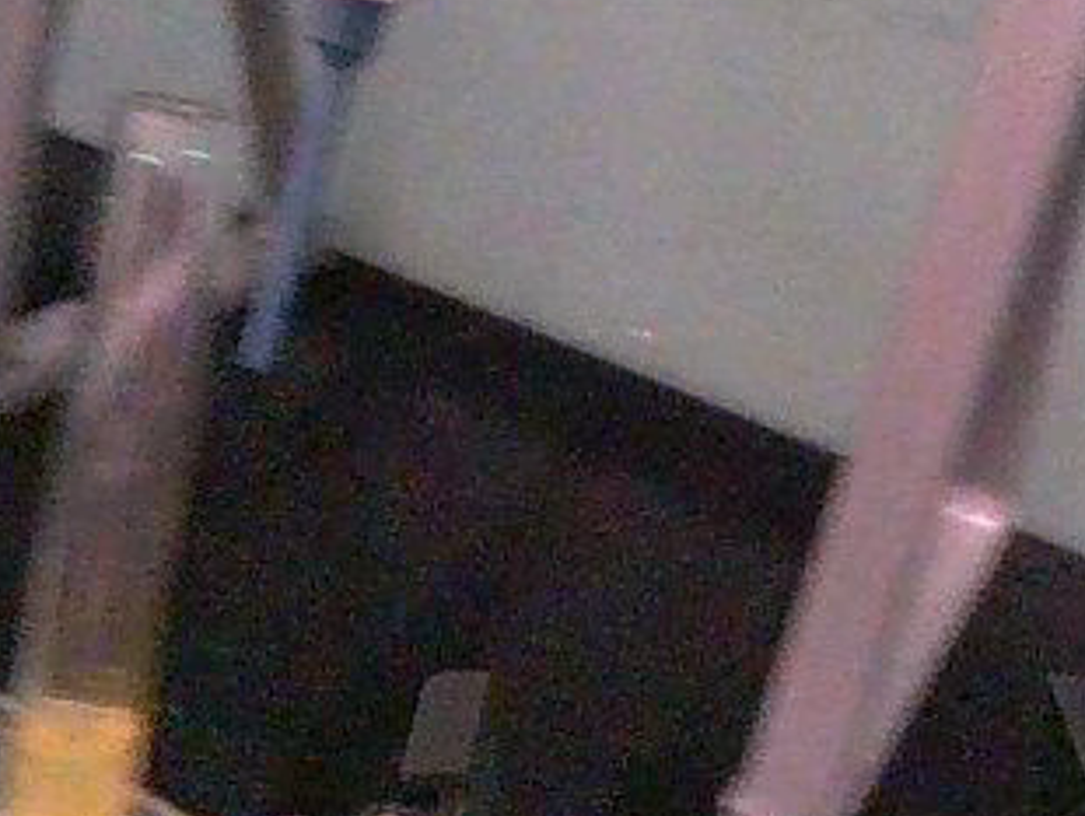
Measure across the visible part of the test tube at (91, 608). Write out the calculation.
Real span ~ 1.9 cm
Edges: (29, 598), (160, 621)
Span in pixels = sqrt((160 - 29)**2 + (621 - 598)**2) = 133 px
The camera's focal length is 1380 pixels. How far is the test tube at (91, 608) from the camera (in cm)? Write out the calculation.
Distance from the camera = focal length * real span / span in pixels = 1380 * 1.9 / 133 = 19.7 cm
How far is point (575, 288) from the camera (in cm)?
51.6
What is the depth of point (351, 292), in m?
0.525
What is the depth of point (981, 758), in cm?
36.3
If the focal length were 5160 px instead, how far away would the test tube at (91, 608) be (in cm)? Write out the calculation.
Distance from the camera = focal length * real span / span in pixels = 5160 * 1.9 / 133 = 73.7 cm
